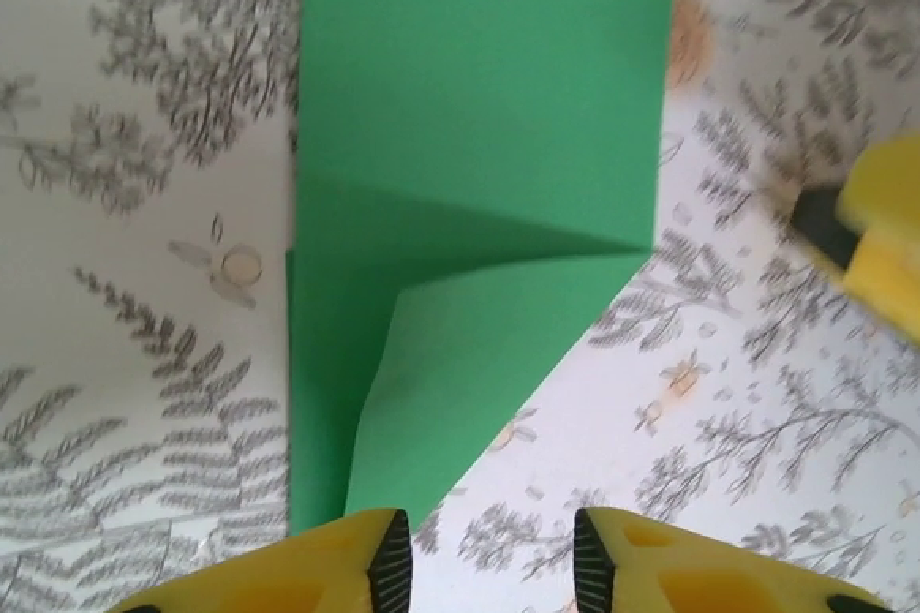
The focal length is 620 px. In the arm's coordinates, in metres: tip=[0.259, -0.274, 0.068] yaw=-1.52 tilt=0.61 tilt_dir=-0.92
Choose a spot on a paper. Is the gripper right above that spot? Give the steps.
Paper: pixel (476, 198)
Spot straight below the gripper: (373, 437)
Offset right in the picture ≈ 0.027 m
Offset up in the picture ≈ 0.054 m
Picture right, in the arm's axes = (cos(yaw), sin(yaw)) = (cos(-1.52), sin(-1.52)) = (0.051, -0.999)
Picture up, in the arm's axes = (-sin(yaw), cos(yaw)) = (0.999, 0.051)
Move = offset right × picture right + offset up × picture up = 0.027 × (0.051, -0.999) + 0.054 × (0.999, 0.051) = (0.055, -0.024) m
New position = tip + move = (0.259, -0.274) + (0.055, -0.024) = (0.314, -0.298) m
Distance to move = √(0.055² + (-0.024)²) = 0.060 m
Lined up (within 0.02 m)? 0.060 ≥ 0.02, so no
